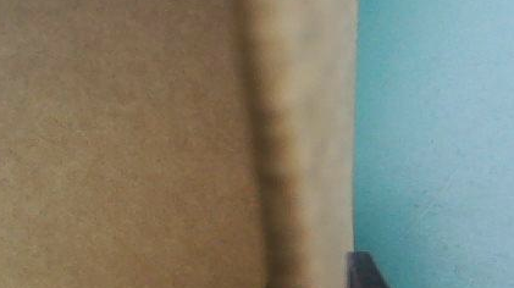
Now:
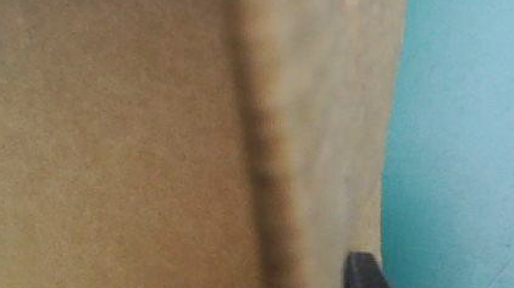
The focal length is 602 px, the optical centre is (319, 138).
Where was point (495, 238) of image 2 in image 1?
[406, 200]
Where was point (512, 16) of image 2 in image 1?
[436, 3]
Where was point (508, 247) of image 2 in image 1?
[417, 208]
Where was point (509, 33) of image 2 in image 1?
[433, 18]
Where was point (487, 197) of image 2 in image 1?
[402, 163]
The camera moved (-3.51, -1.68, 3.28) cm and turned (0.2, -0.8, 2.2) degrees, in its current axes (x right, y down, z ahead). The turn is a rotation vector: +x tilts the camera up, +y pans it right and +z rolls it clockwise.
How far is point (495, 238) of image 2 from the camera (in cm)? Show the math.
In image 1: (406, 200)
Lens distortion: small
With the camera's turn undone = (406, 200) rotated by (-0.2, 0.8, -2.2) degrees = (417, 199)
Shift in x = 417 - 495 = -78 px
Pixels from centre = 417 - 319 = 98 px
Depth = (focal length * move right - pixels from centre * move ahead) / shift = (602 * (-3.51) - 98 * 3.28) / (-78) = (-2113.02 - 321.44) / (-78) = -2434.46 / (-78) = 31.2 cm
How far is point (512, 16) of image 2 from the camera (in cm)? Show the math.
In image 1: (436, 3)
Lens distortion: small
With the camera's turn undone = (436, 3) rotated by (-0.2, 0.8, -2.2) degrees = (439, 0)
Shift in x = 439 - 512 = -73 px
Pixels from centre = 439 - 319 = 120 px
Depth = (focal length * move right - pixels from centre * move ahead) / shift = (602 * (-3.51) - 120 * 3.28) / (-73) = (-2113.02 - 393.6) / (-73) = -2506.62 / (-73) = 34.3 cm
